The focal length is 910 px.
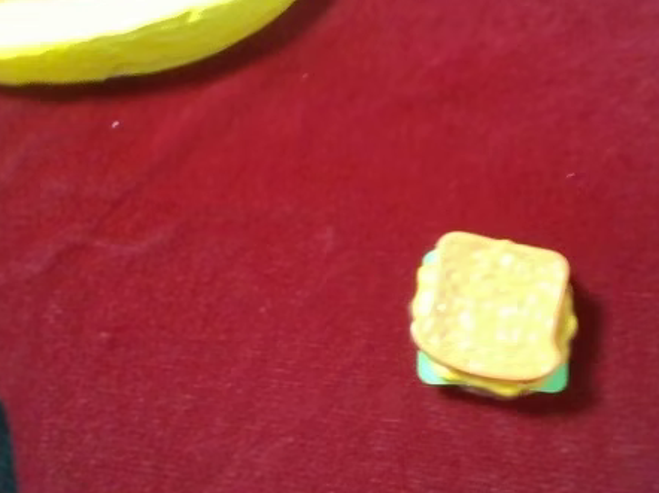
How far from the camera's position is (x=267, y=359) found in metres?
0.362

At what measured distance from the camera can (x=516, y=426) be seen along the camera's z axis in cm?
33.7

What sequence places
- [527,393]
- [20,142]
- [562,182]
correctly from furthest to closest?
[20,142]
[562,182]
[527,393]

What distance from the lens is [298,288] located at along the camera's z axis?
0.369 metres

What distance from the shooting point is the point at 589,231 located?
357mm

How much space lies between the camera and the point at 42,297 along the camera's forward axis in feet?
1.277

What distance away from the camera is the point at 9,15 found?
0.400m

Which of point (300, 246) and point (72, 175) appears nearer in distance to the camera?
point (300, 246)

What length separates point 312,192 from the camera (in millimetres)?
383

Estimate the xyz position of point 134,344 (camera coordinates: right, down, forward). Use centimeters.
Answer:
(-8.0, 4.0, 37.5)

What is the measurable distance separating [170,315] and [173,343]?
12mm

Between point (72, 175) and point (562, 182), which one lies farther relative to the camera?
point (72, 175)

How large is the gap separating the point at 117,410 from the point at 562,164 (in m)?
0.205

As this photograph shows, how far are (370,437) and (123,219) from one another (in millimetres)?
143

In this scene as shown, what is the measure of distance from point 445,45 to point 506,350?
148 millimetres

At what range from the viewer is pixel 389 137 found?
1.264ft

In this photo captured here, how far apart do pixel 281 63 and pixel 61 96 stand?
104mm

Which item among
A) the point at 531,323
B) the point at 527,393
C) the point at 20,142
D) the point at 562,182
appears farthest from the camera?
the point at 20,142

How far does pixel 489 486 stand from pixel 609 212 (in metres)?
0.116

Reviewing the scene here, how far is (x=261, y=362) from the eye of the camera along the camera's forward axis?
0.362 metres

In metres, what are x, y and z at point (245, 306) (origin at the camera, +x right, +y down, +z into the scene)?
(-0.034, 0.024, 0.371)

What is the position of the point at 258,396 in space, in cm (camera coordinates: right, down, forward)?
(-2.8, 5.9, 35.8)
